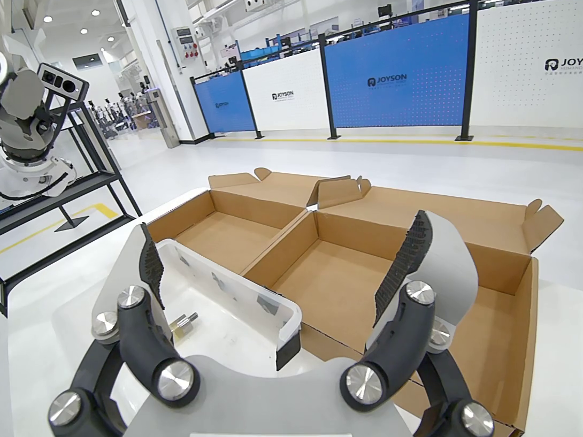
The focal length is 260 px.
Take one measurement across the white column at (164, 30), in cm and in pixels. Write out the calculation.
Actual size ≈ 86.7 cm
Opposite edges: (134, 39), (191, 22)
Size in pixels = √((191 - 134)² + (39 - 22)²) = 59 px
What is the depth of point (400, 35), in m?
2.289
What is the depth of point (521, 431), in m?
0.164
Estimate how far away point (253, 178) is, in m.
0.745
